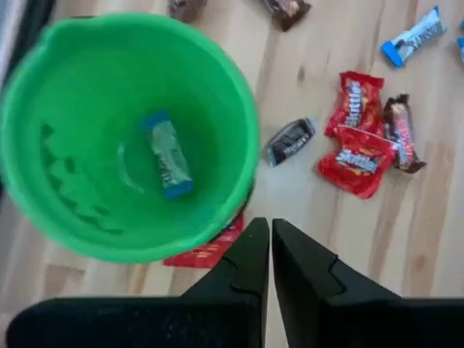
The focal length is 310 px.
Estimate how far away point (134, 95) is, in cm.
30.3
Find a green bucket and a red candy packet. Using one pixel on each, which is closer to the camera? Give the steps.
Green bucket: at (114, 68), depth ≈ 25.3 cm
Red candy packet: at (357, 114), depth ≈ 35.7 cm
Comparison: 25.3 < 35.7
Closer to the camera: green bucket
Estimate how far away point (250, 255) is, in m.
0.076
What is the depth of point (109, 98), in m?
0.287
